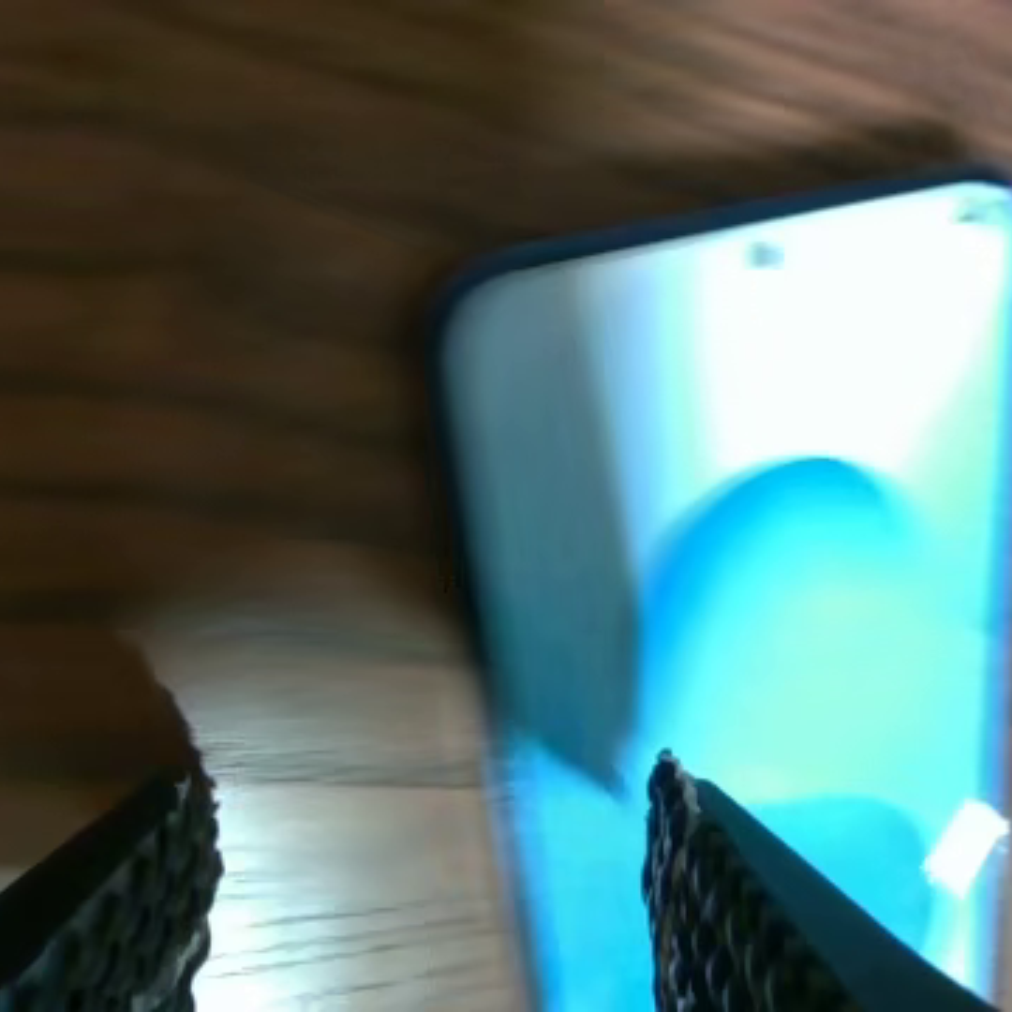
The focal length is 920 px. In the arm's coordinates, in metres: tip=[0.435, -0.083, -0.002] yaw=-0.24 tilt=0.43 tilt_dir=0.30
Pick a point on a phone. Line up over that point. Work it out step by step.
Phone: pixel (735, 378)
Spot straight below the gripper: (389, 780)
Gap right in the picture ≈ 0.037 m
Gap up in the picture ≈ 0.046 m
Picture right, in the arm's axes = (cos(yaw), sin(yaw)) = (cos(-0.24), sin(-0.24)) = (0.971, -0.238)
Picture up, in the arm's axes = (-sin(yaw), cos(yaw)) = (0.238, 0.971)
Move = gap right × picture right + gap up × picture up = 0.037 × (0.971, -0.238) + 0.046 × (0.238, 0.971) = (0.047, 0.036) m
Goal = tip + move = (0.435, -0.083) + (0.047, 0.036) = (0.482, -0.047) m
Distance to move = √(0.047² + 0.036²) = 0.059 m
Lined up to begin with (within 0.02 m)? 0.059 ≥ 0.02, so no
